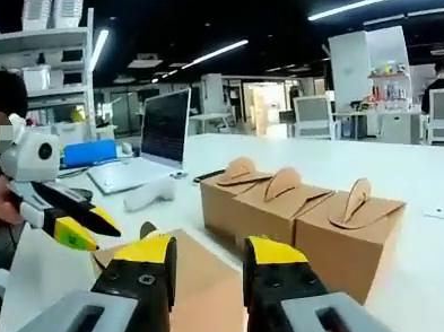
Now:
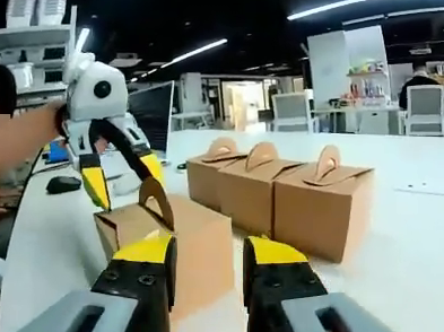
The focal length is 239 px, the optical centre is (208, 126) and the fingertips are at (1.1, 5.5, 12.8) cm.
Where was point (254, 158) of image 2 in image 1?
[275, 187]
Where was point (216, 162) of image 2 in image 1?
[232, 185]
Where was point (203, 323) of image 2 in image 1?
out of view
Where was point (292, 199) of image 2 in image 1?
[315, 239]
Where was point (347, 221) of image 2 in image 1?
[375, 269]
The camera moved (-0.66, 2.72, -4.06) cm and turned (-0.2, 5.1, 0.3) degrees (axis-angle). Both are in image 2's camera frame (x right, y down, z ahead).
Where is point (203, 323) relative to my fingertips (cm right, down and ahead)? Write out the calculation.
In image 1: out of view, so can't triangulate
Depth by eye ~ 14.7 cm
Right of the camera ~ -0.4 cm
Down from the camera ~ 16.2 cm
Offset = (right, down, depth) - fingertips = (-0.4, 16.2, 14.7) - (1.1, 5.5, 12.8) = (-1.5, 10.7, 1.9) cm
Is that point where the fingertips would close? no
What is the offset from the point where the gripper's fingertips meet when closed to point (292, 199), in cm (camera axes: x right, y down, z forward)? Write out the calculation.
In image 1: (315, 239)
Lens distortion: too large to triangulate
Depth by eye ~ 24.1 cm
Right of the camera ~ 9.1 cm
Down from the camera ~ 7.9 cm
Offset = (right, down, depth) - fingertips = (9.1, 7.9, 24.1) - (1.1, 5.5, 12.8) = (8.0, 2.4, 11.3) cm
Is that point where the fingertips would close? no
